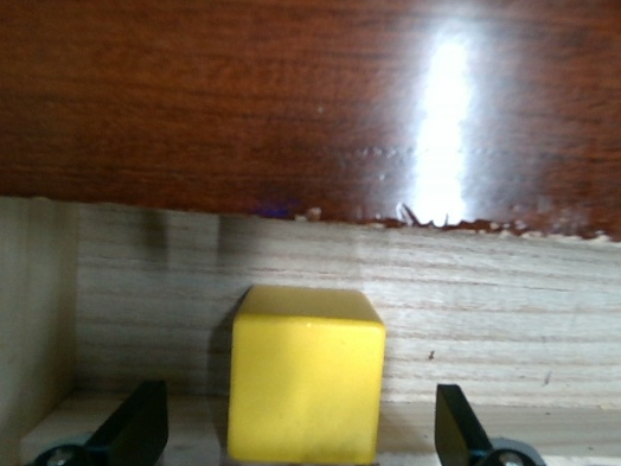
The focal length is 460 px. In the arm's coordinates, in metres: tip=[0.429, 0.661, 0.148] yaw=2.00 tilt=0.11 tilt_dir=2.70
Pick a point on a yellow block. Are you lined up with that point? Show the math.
Yellow block: at (306, 375)
Spot straight below the gripper: (305, 395)
Offset right in the picture ≈ 0.000 m
Offset up in the picture ≈ 0.012 m
Picture right, in the arm's axes = (cos(yaw), sin(yaw)) = (cos(2.00), sin(2.00)) = (-0.416, 0.909)
Picture up, in the arm's axes = (-sin(yaw), cos(yaw)) = (-0.909, -0.416)
Move = offset right · picture right + offset up · picture up = 0.000 · (-0.416, 0.909) + 0.012 · (-0.909, -0.416) = (-0.011, -0.005) m
Target = tip + move = (0.429, 0.661) + (-0.011, -0.005) = (0.418, 0.656) m
Length of the move = √((-0.011)² + (-0.005)²) = 0.012 m
Lined up (within 0.02 m)? 0.012 < 0.02, so yes
